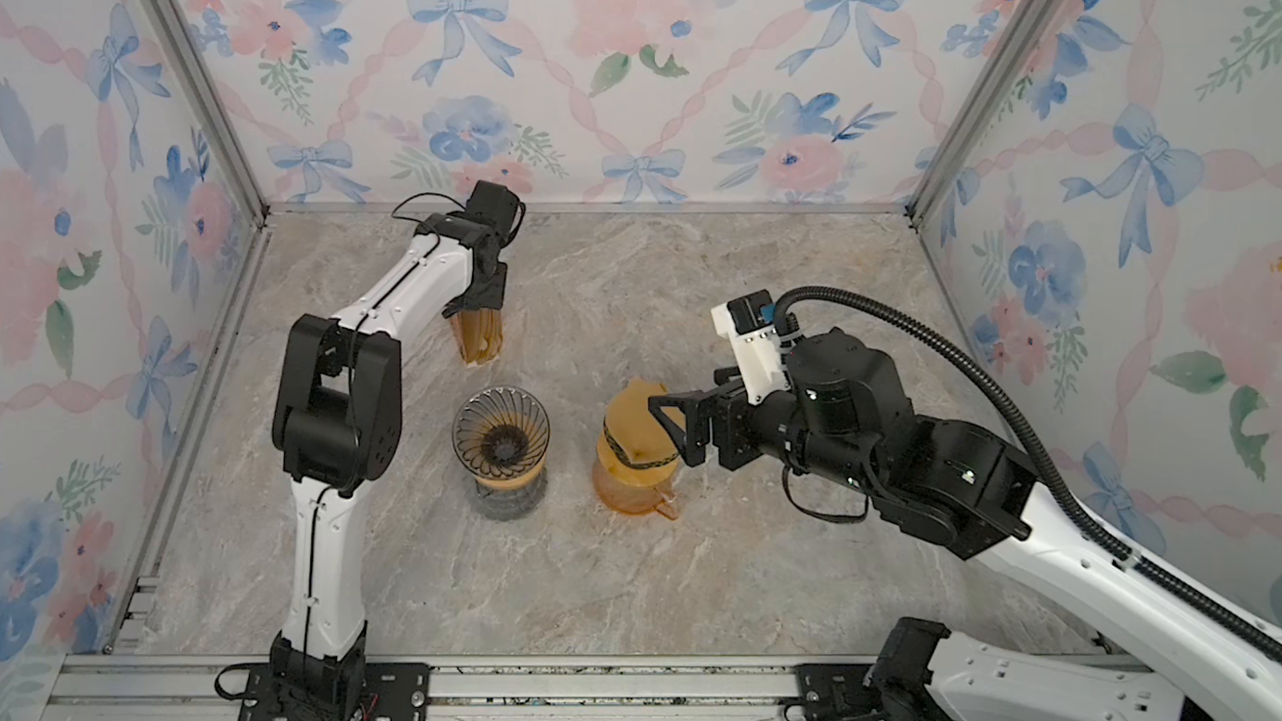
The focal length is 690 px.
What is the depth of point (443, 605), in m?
0.823
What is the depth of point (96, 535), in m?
0.835
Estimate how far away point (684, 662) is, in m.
0.790
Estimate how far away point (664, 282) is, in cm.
115.3
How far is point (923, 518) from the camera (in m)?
0.468
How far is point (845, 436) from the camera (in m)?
0.506
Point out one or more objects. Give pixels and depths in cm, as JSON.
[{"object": "orange glass carafe", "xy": [639, 499], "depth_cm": 90.0}]
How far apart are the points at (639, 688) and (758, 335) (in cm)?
45.5
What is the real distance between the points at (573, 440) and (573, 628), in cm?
23.9
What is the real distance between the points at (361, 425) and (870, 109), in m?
0.975
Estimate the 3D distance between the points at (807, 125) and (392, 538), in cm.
90.4
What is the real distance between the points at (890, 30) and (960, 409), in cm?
56.3
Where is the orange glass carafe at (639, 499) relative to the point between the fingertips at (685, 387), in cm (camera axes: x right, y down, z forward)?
-1.9, 17.6, 20.5
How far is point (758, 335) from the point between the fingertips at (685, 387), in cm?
13.2
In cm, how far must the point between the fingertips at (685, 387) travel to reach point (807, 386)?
20.5
